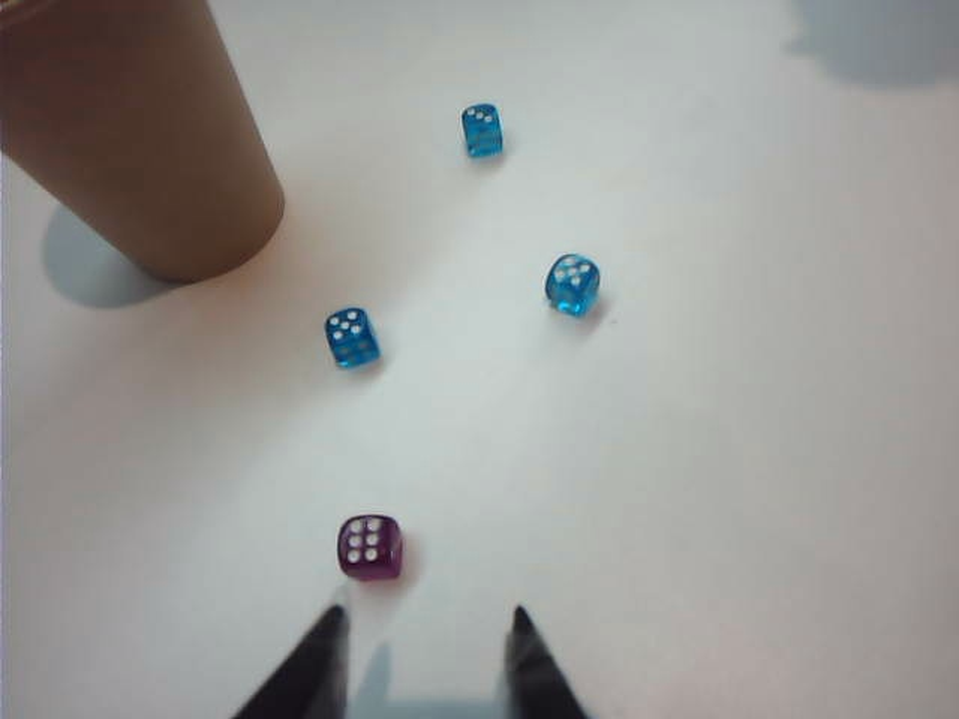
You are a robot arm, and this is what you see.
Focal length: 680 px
<question>Using top-left origin pixel coordinates, which of the blue dice located at <574, 276> or the tiny purple die located at <370, 539> has the minimum vertical coordinate?</question>
<answer>The blue dice.</answer>
<question>After a 90-degree clockwise rotation of the image, is the tiny purple die located at <370, 539> positioned above or below the blue dice located at <574, 276>?</question>
<answer>Above.</answer>
